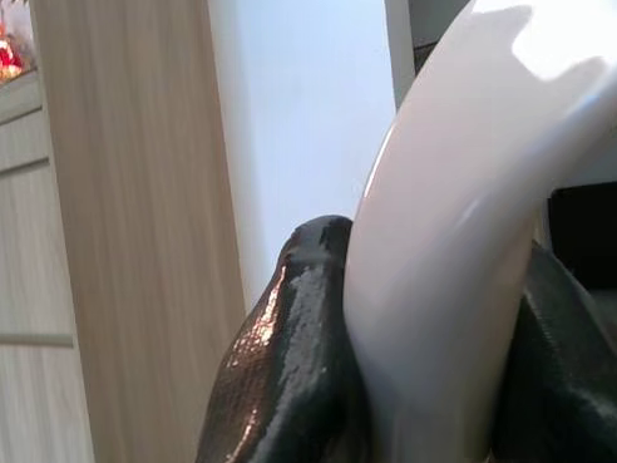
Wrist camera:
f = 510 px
Query: For this image, determine the depth of point x=138, y=153. Use cm.
Result: 104.8 cm
Query: Distance of point x=103, y=131 from the lens (cm)?
Result: 98.6 cm
Query: Estimate the camera's range to point x=59, y=187. Use cm.
Result: 91.0 cm
Query: camera to point x=500, y=370 longer than camera to point x=144, y=216?
Result: no
Query: depth from camera for point x=95, y=369
Use cm.
Result: 94.4 cm
Query: Can you measure point x=500, y=370 to point x=144, y=216 (cm)?
Result: 105.9 cm
